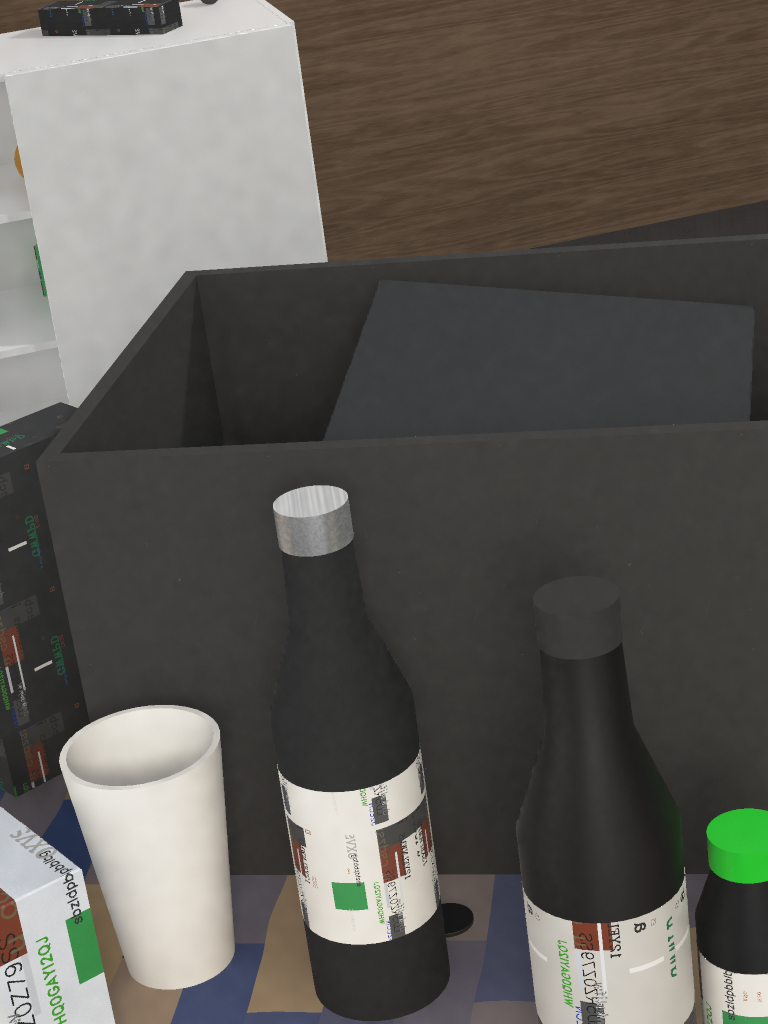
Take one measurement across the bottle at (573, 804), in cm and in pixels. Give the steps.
Actual size ≈ 5.5 cm
Endpoints: (520, 809), (671, 796)
Size in pixels = √((671 − 520)² + (809 − 796)²) = 152 px
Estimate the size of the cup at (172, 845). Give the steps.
Actual size ≈ 12.5 cm
Endpoints: (127, 709), (215, 975)
Size in pixels = √((215 − 127)² + (975 − 709)²) = 280 px
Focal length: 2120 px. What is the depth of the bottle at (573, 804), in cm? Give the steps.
Depth = focal length × actual size / size in pixels = 2120 × 5.5 / 152 = 76.7 cm
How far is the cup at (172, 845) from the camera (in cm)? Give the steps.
Depth = focal length × actual size / size in pixels = 2120 × 12.5 / 280 = 94.6 cm
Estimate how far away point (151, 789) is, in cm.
88.8
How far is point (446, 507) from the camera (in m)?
0.914
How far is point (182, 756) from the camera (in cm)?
95.2
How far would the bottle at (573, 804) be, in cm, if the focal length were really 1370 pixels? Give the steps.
Depth = focal length × actual size / size in pixels = 1370 × 5.5 / 152 = 49.6 cm
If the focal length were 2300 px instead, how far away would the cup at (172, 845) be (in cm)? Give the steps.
Depth = focal length × actual size / size in pixels = 2300 × 12.5 / 280 = 102.7 cm
